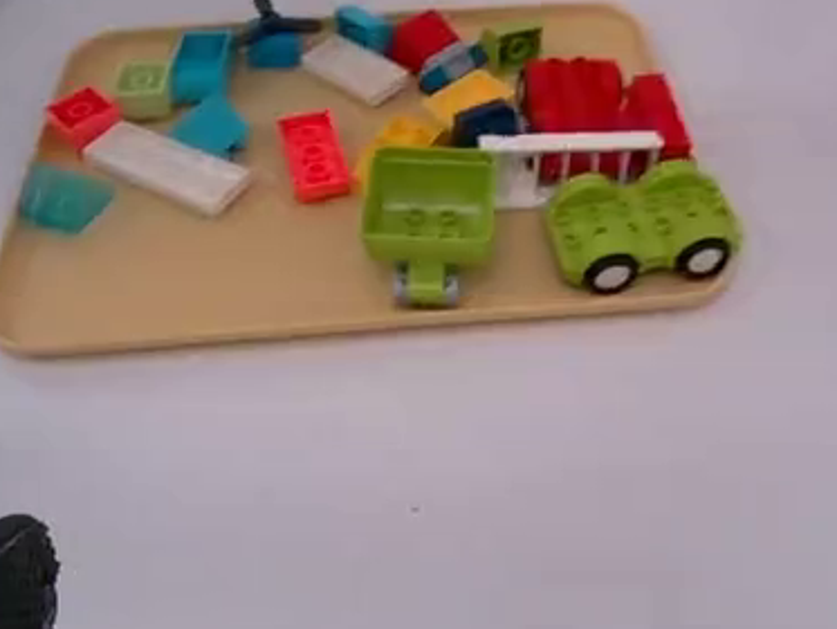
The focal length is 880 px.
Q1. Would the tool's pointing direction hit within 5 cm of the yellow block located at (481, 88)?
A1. No.

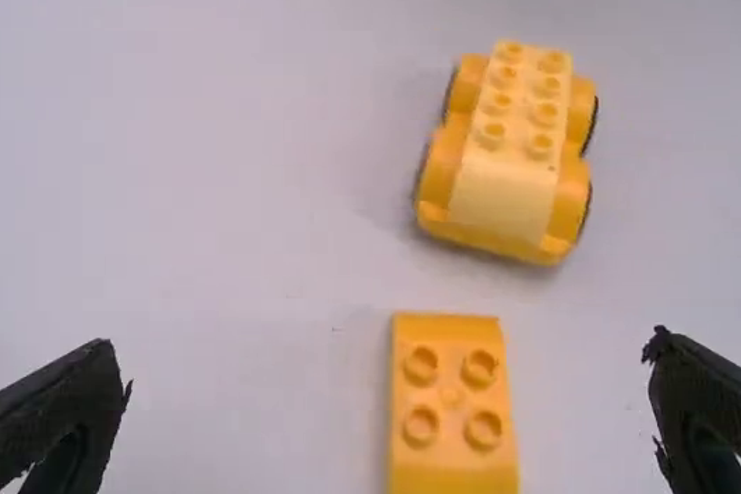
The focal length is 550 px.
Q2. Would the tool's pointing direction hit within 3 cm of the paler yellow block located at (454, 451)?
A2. No.

